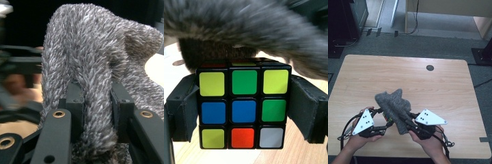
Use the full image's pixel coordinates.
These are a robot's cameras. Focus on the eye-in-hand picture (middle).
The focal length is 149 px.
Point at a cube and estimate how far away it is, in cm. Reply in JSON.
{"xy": [243, 110], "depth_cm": 9.5}
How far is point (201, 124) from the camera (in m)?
0.097
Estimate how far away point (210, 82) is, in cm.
9.1
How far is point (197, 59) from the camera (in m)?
0.133
